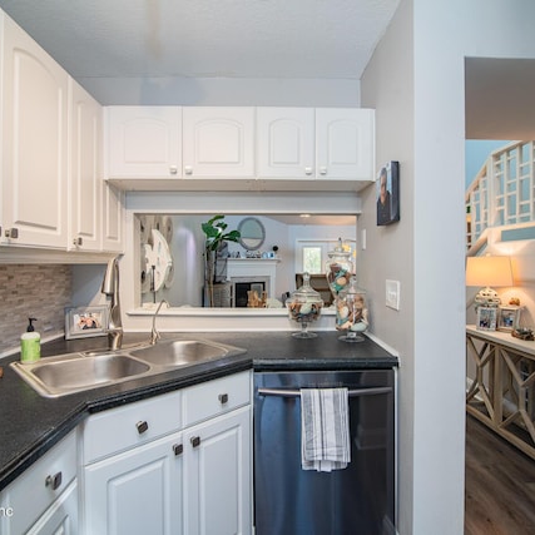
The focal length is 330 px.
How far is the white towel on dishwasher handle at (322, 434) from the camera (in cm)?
149.8
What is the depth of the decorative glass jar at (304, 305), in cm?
197.4
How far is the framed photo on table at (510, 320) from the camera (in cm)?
281.1
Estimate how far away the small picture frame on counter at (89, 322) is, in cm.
198.7
